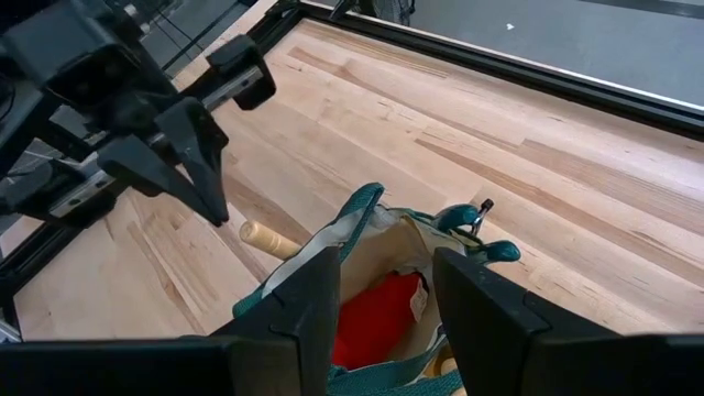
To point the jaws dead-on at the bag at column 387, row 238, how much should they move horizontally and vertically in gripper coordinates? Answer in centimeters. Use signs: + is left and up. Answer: -1.2, -7.4
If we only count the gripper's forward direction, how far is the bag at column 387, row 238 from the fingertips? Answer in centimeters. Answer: 15.8
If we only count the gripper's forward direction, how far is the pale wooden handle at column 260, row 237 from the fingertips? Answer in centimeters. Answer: 14.2
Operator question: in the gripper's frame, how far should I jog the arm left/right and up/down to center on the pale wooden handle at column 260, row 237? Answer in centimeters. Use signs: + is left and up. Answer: 8.4, -6.5
